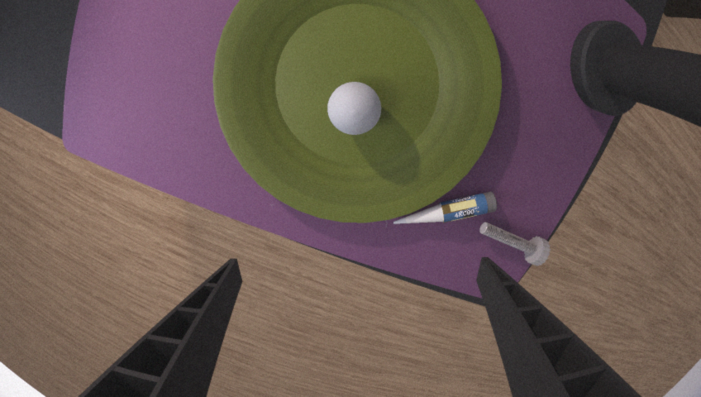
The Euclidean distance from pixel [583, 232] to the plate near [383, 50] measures 145.4 centimetres.
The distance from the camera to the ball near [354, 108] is 22.5 centimetres.
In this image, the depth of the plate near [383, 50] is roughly 24.4 centimetres.
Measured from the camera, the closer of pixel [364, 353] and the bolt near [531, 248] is the bolt near [531, 248].
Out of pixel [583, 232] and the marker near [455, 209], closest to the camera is the marker near [455, 209].
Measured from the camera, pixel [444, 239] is 31.8 centimetres away.
